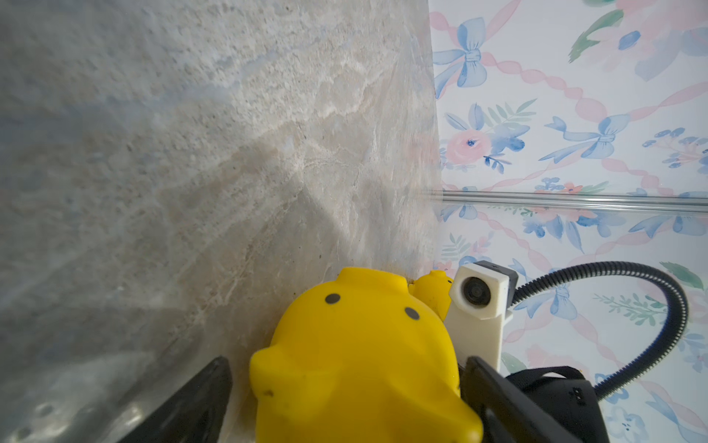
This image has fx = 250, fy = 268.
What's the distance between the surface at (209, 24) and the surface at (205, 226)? about 73 millimeters
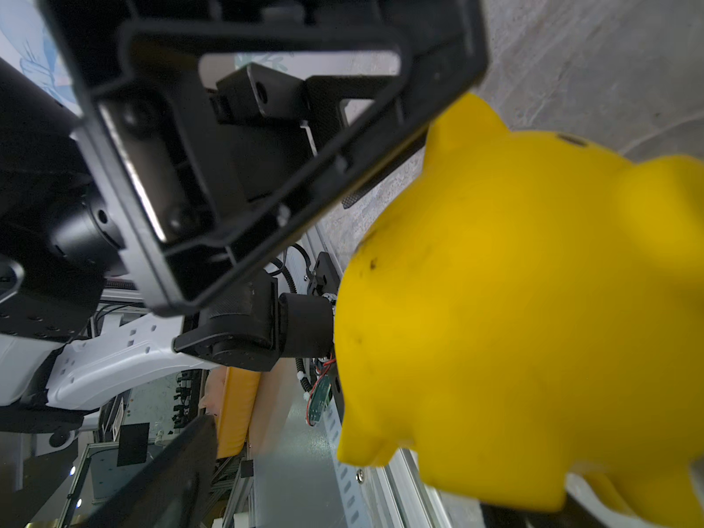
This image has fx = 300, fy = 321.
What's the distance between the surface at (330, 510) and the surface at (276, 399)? about 259 millimeters
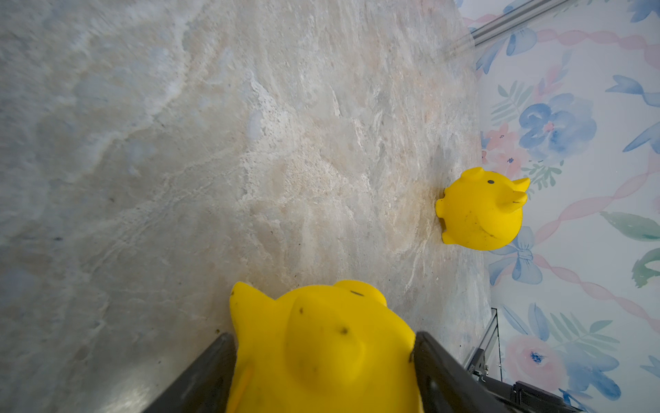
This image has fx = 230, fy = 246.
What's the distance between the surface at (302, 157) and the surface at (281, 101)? about 40 millimeters
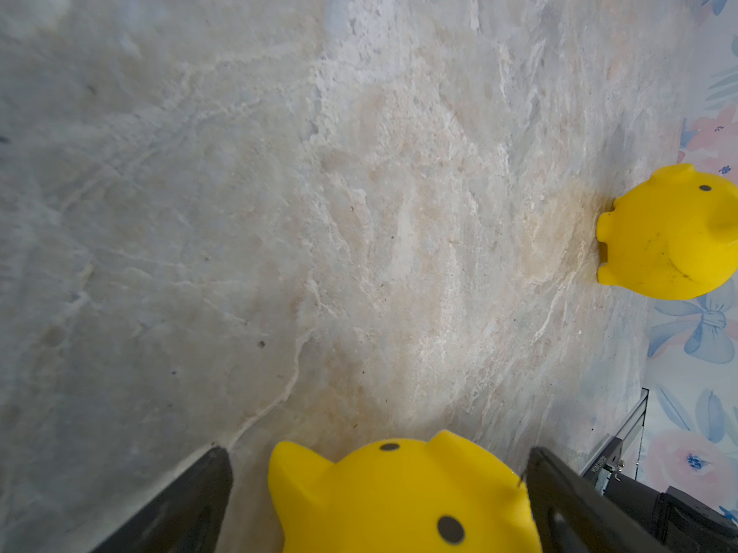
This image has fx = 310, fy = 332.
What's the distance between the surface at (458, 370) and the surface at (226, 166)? about 160 millimeters
